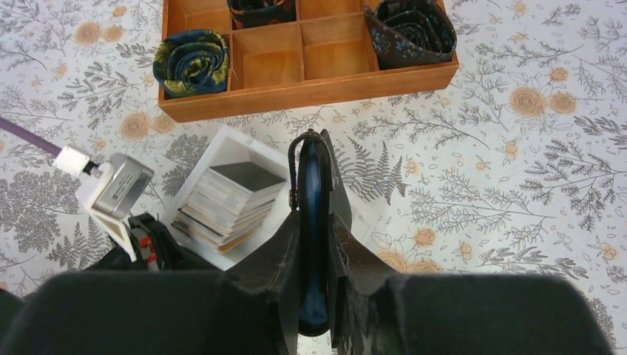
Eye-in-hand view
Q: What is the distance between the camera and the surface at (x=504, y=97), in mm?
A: 386 mm.
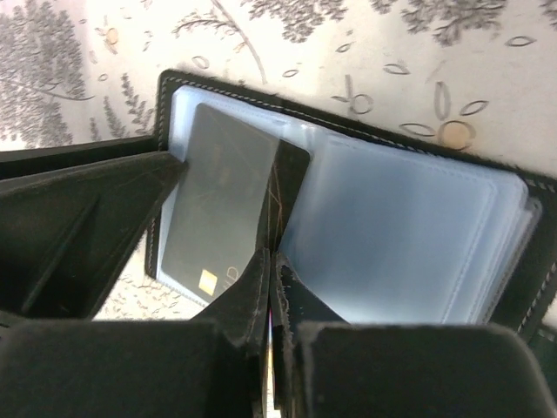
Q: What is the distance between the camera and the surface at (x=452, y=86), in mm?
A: 112 mm.
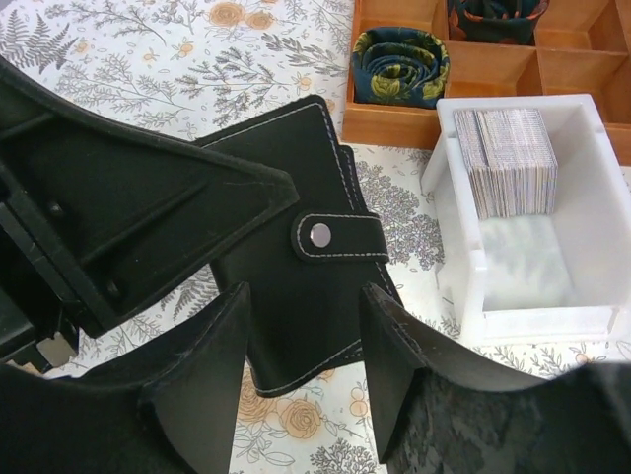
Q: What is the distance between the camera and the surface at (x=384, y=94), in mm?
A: 355 mm.
